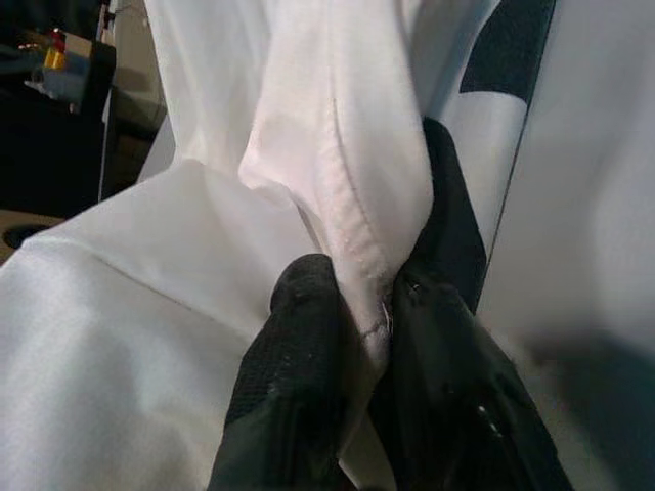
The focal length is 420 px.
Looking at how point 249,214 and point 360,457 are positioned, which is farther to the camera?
point 249,214

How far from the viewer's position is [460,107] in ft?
0.359

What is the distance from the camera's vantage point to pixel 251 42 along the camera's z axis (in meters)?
0.186

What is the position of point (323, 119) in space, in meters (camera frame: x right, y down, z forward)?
(-0.001, -0.026, 0.085)

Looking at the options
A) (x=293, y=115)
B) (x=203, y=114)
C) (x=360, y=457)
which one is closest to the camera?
(x=360, y=457)

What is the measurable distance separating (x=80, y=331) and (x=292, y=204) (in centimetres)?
6.1

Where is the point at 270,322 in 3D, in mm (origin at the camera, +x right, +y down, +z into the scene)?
(-10, 13, 69)

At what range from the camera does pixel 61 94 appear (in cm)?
92.8

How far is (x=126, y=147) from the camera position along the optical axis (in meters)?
0.885

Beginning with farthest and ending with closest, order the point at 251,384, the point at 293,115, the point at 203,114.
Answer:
the point at 203,114, the point at 293,115, the point at 251,384

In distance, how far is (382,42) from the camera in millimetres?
82

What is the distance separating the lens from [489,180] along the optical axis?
0.329 feet

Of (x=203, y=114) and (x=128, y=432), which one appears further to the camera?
(x=203, y=114)

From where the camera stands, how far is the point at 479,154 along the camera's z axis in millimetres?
102

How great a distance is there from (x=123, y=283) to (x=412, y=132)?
0.075 meters

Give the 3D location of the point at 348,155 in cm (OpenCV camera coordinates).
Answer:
(0.4, -1.7, 7.9)

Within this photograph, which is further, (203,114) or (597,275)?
(203,114)

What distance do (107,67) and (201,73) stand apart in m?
0.850

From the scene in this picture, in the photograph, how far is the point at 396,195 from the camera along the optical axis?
0.080m

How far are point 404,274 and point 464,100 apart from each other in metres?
0.058

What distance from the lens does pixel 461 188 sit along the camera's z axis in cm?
10.4

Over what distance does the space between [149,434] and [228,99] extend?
16.7 cm

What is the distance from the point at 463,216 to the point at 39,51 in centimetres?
114.8
